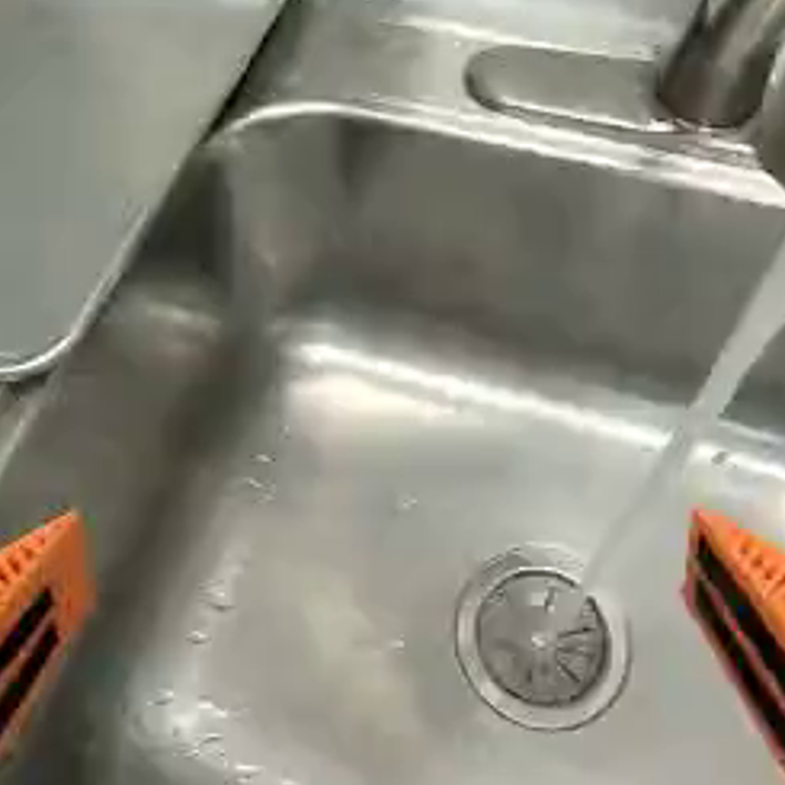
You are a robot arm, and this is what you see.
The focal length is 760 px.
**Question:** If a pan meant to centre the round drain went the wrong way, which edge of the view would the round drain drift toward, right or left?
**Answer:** Right.

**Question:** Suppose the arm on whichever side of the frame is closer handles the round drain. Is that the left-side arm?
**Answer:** No.

